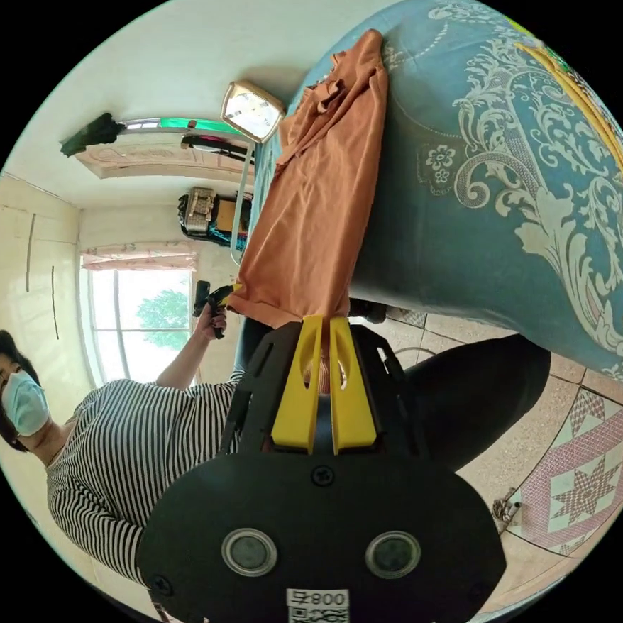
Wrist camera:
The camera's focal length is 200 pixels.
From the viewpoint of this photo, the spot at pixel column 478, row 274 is 13.5 cm away.
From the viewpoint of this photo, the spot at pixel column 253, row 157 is 107.1 cm away.
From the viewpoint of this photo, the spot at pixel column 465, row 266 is 14.6 cm away.
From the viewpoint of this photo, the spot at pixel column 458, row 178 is 14.2 cm away.
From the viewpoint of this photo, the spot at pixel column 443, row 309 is 19.5 cm away.
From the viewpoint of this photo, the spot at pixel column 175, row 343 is 310.7 cm away.
